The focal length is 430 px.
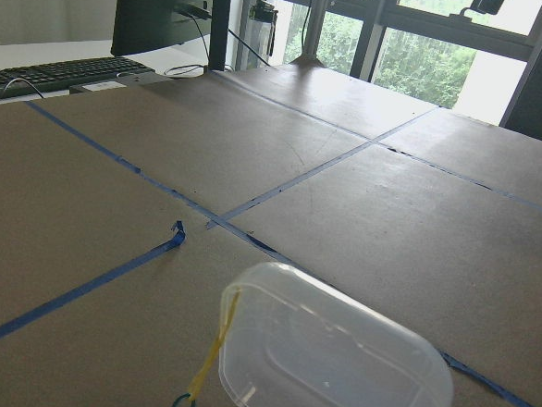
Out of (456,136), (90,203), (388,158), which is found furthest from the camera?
(456,136)

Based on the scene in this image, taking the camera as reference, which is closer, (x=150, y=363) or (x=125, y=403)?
(x=125, y=403)

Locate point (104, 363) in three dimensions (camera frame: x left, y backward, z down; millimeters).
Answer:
(114, -289, 109)

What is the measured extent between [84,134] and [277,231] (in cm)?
31.6

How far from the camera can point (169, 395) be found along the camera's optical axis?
277mm

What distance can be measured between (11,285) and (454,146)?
2.487ft

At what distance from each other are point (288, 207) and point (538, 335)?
0.280 m

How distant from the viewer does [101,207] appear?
0.446 m

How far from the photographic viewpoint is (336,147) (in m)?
0.711

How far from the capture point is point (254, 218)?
18.94 inches

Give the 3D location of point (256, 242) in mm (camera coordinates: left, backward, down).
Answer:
(15, -441, 40)

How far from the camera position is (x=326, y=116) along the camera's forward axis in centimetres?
85.0

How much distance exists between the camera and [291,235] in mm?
465

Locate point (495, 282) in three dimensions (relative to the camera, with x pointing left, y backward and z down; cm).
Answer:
(-23.7, -45.8, 8.4)

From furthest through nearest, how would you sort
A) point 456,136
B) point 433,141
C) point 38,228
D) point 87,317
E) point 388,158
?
point 456,136
point 433,141
point 388,158
point 38,228
point 87,317

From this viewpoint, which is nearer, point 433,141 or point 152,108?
point 152,108

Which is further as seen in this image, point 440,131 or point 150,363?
point 440,131

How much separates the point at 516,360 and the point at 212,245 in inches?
11.29

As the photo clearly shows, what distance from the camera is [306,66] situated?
1194 mm

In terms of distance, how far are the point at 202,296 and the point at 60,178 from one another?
241 mm

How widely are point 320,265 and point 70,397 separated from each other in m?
0.247

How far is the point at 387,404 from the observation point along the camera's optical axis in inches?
8.20

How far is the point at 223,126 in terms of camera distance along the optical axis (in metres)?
0.706
